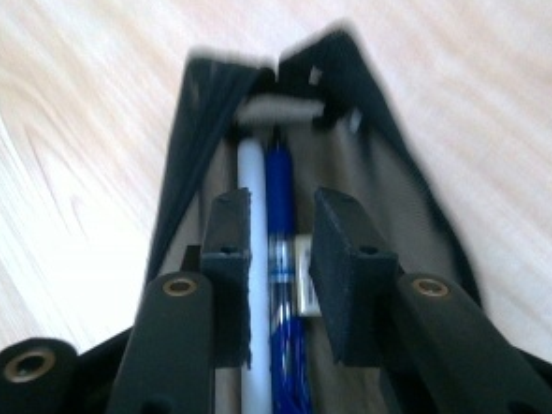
1. How far away does point (38,205) sit from the point where this was shot in centimetres? Number only.
19.5
2. Estimate the distance between the camera and point (49,17). Measure in centimetres. Number only.
22.4
3. closer one? point (34,12) / point (77,193)
point (77,193)
4. Along the optical axis, what's the offset from point (435,364) to point (105,100) in centimetres? Number only.
15.2
5. Compute the depth of point (317,135) in camera coordinates. Measure in centimetres. Number only.
20.0
6. Point (105,100) to point (317,135), how far in centimetres? Number only.
11.3
7. Point (34,12) and point (38,205): distance in centimetres? Number only.
12.0
